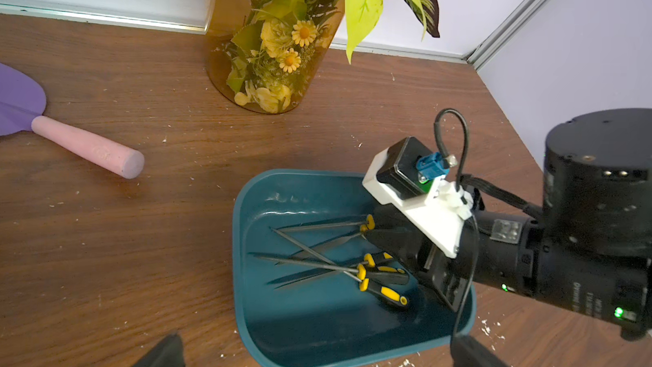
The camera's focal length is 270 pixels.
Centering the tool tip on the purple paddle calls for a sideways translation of 11.3 inches left.
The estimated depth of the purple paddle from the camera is 10.2 inches.
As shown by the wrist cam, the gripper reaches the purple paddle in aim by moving up.
